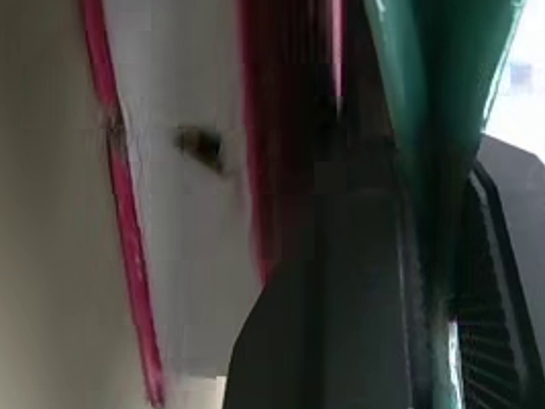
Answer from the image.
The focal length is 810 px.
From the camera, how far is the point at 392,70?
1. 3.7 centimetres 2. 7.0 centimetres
2. 7.0 centimetres
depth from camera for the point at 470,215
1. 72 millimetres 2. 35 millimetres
1. 72 millimetres
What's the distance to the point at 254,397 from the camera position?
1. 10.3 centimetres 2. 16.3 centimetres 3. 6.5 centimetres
3. 6.5 centimetres
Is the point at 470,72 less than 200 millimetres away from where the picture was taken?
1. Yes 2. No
1. Yes
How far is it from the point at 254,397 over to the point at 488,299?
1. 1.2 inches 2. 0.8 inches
2. 0.8 inches
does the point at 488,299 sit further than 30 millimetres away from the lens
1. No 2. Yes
2. Yes
